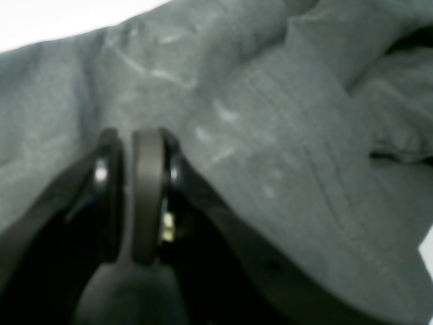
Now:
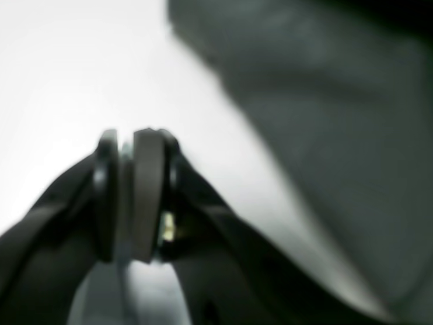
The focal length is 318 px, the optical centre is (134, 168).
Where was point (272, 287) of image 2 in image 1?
on the gripper
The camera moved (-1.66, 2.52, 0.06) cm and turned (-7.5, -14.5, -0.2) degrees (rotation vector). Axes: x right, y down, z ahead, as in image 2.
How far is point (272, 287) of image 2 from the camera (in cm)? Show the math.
Match in image 1: it moves with the camera, so can't triangulate
Depth by eye ≈ 5.6 cm
